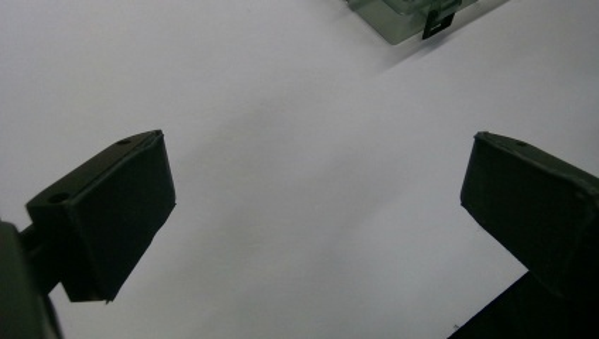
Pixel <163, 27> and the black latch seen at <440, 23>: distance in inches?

8.9 inches

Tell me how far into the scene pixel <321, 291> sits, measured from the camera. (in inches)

6.8 inches

